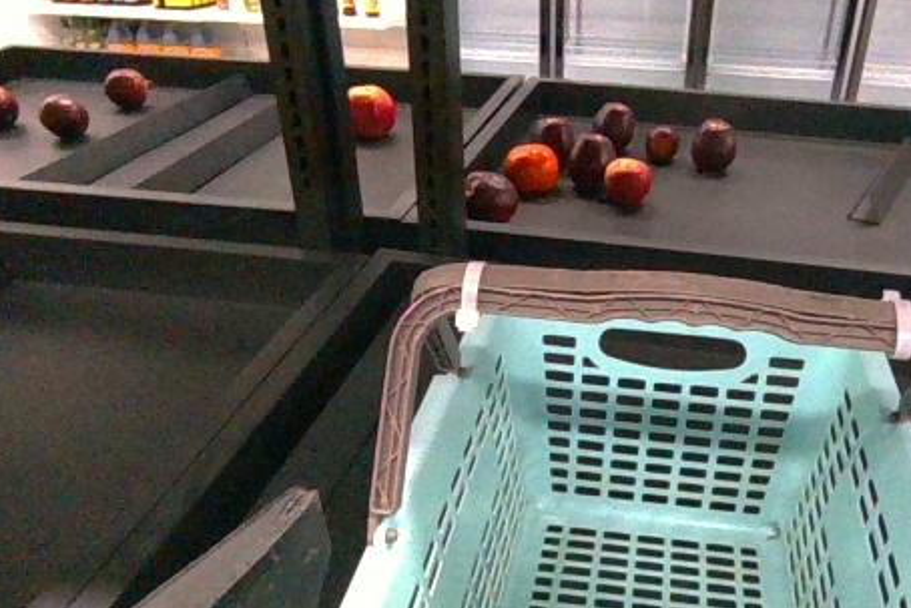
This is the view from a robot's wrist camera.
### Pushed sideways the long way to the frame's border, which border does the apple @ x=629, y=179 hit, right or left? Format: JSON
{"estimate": "left"}

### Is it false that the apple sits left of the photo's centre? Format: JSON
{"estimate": "yes"}

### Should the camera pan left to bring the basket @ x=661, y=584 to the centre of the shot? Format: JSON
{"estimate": "no"}

